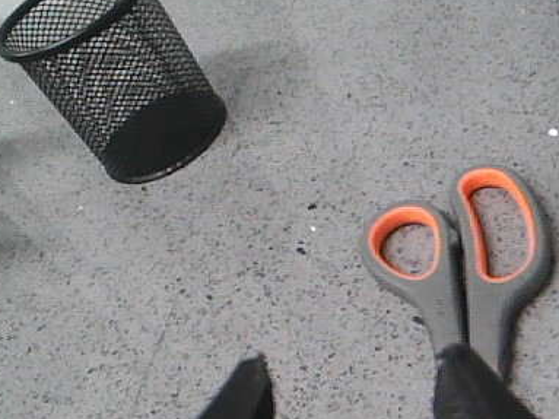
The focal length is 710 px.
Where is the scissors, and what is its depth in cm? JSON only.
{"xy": [476, 314], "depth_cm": 26.5}
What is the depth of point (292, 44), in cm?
46.9
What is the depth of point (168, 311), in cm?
33.6
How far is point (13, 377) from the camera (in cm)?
34.2
